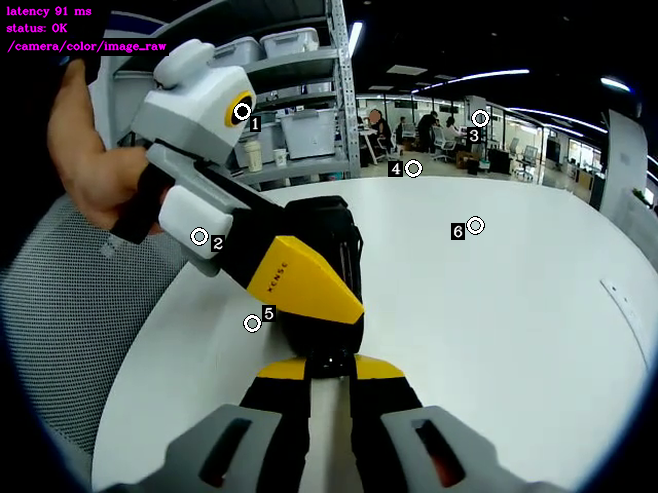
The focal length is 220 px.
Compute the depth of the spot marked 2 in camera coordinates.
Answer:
7.3 centimeters.
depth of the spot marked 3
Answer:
331.1 centimeters.
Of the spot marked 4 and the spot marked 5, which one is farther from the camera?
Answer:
The spot marked 4.
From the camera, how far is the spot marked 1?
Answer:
11.8 centimeters.
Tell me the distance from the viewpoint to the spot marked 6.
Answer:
25.7 centimeters.
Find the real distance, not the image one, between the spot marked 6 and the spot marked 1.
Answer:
30.4 centimeters.
